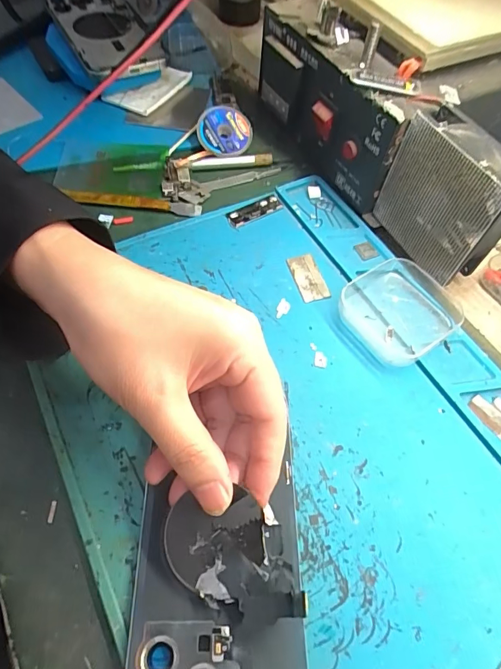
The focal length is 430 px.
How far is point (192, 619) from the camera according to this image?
0.19 metres

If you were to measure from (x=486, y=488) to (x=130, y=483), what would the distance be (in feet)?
0.61

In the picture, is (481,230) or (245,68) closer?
(481,230)

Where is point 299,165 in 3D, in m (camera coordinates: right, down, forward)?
(0.041, -0.142, 0.360)

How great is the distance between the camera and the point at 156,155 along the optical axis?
1.139ft

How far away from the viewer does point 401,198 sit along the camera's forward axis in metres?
0.29

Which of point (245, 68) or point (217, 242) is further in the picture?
point (245, 68)

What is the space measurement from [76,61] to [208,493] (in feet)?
1.28

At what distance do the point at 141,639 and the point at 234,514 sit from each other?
0.06 m

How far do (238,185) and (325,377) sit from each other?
0.580 ft

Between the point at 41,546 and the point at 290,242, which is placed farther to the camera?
the point at 290,242

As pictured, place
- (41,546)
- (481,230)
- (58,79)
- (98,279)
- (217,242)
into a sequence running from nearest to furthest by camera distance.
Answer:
(98,279), (41,546), (481,230), (217,242), (58,79)

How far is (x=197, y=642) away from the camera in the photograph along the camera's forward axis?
0.18 meters

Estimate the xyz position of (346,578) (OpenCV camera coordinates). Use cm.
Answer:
(4.5, 11.5, 20.1)

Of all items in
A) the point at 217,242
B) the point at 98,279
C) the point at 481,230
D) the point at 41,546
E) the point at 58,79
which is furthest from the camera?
the point at 58,79

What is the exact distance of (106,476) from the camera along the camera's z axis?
0.22m

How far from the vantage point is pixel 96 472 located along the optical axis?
220mm

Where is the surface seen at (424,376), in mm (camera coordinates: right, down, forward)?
(104, 25, 257)

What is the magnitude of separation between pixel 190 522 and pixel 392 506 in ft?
0.34

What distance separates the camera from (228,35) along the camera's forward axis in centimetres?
43.8

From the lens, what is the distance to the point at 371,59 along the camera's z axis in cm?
27.7

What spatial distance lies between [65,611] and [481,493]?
210 millimetres

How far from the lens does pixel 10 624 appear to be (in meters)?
0.19
